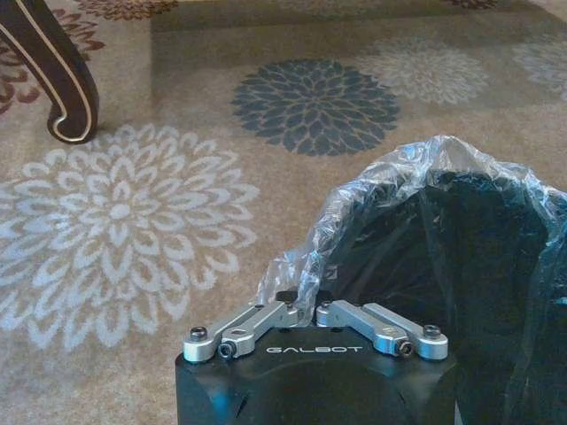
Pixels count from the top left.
For this image, determine the depth of the curved table leg @ [53, 74]. No need to be exact. Answer: Depth: 22 in.
I'm wondering how far the curved table leg @ [53, 74] is from the surface at [383, 182]. No need to be exact. Answer: Roughly 24 in.
Tell me how far into the scene the surface at [34, 312] sits, measured from the camera. No need to be exact. Answer: 18 in.
Could you estimate how far the surface at [233, 288] is from the camera? No need to be exact. Answer: Maybe 20 in.
What depth does the camera see the surface at [531, 48] at? No need to be exact. Answer: 40 in, roughly.
I'd like to know which is nearer the camera: the surface at [520, 121] or the surface at [519, 267]. Answer: Going with the surface at [519, 267].
Camera-to-surface at [400, 185] range? No need to be exact. Answer: About 8 in from the camera.
Depth of the surface at [383, 182] from the viewer? No need to be exact. Answer: The camera is 8 in from the surface at [383, 182].
